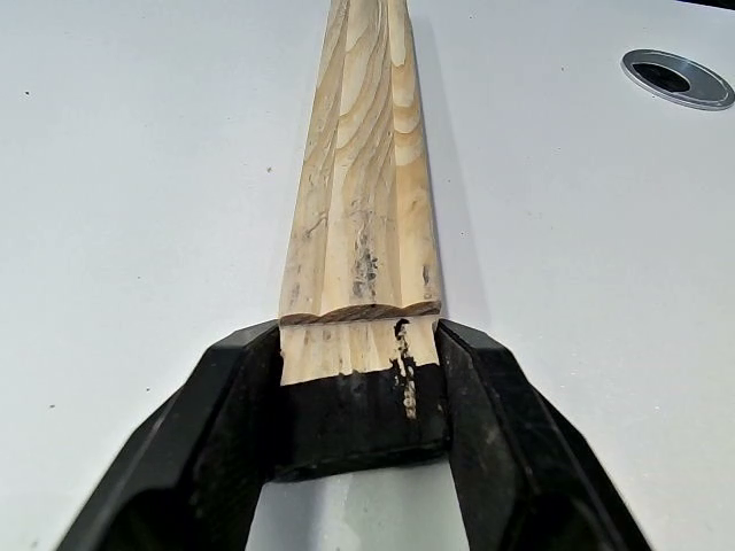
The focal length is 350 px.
> Next: pixel (441,96) or pixel (456,222), which is closer to the camera?
pixel (456,222)
> Next: pixel (234,66) or pixel (680,266), which is closer to the camera?
pixel (680,266)
> Next: pixel (377,289) or pixel (170,218), which is closer to the camera?
pixel (377,289)
